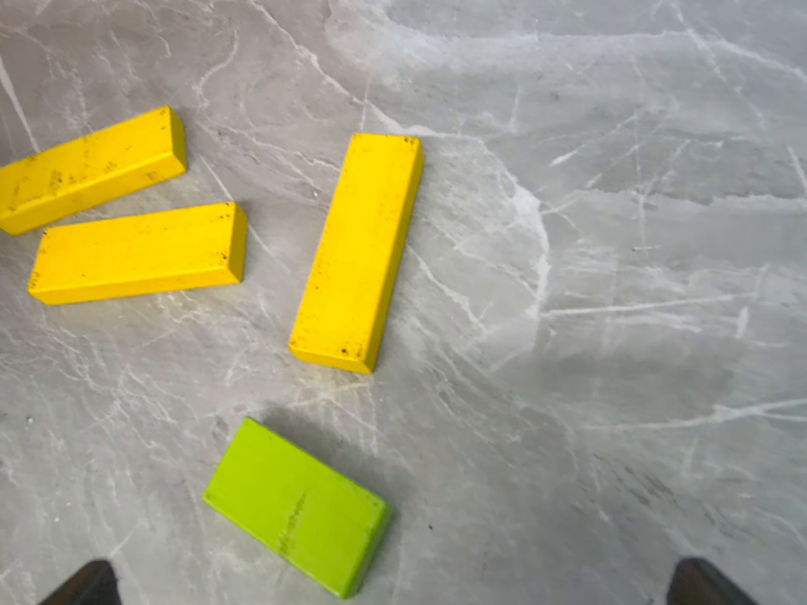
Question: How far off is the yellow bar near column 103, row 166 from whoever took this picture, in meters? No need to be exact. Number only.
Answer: 0.26

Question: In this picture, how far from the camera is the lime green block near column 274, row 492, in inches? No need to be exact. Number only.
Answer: 7

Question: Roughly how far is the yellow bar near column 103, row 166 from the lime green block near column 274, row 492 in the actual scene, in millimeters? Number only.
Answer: 166

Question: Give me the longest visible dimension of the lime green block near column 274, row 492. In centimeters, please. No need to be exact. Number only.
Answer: 6

